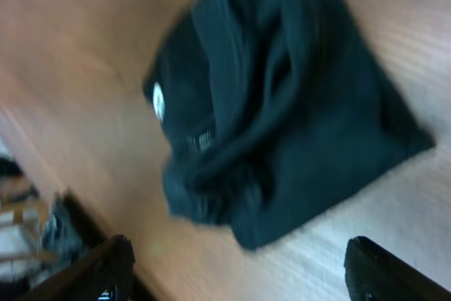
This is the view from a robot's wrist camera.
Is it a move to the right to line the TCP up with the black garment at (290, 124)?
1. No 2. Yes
2. Yes
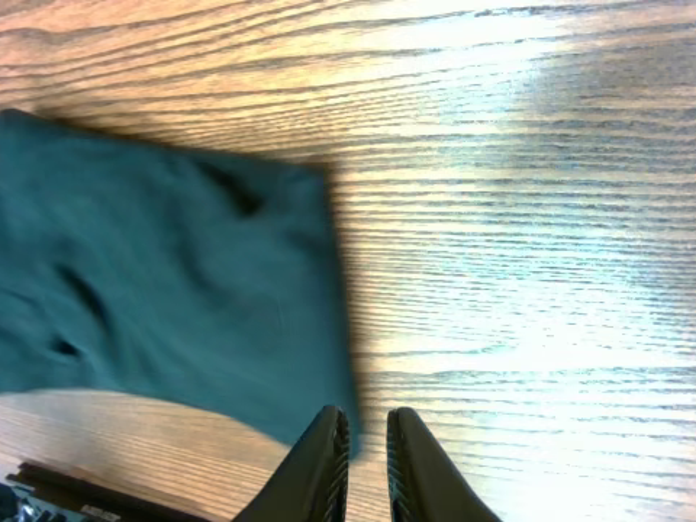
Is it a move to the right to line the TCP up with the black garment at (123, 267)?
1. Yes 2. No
2. No
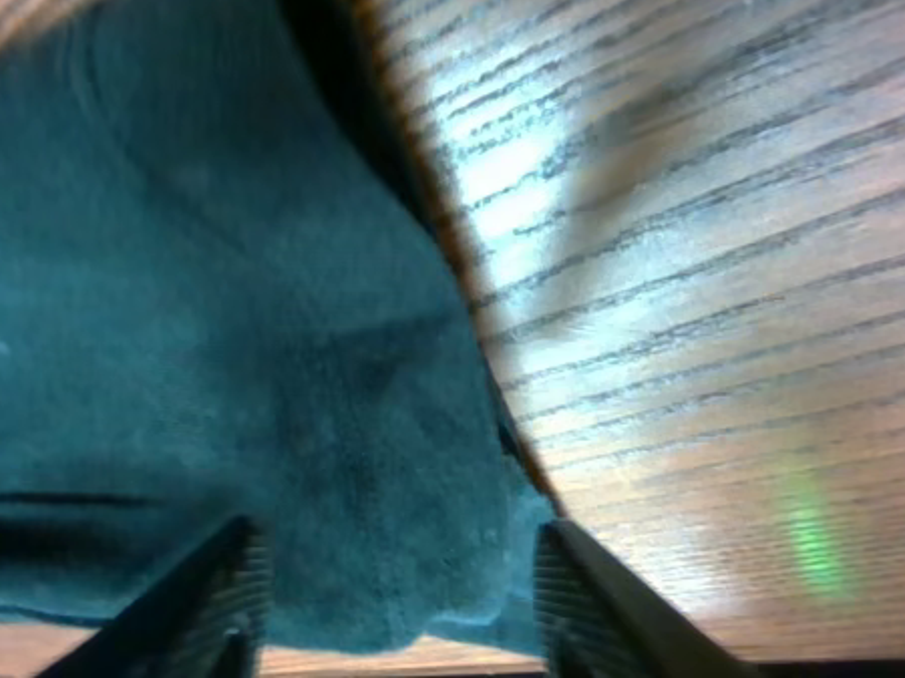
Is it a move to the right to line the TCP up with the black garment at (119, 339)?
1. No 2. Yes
1. No
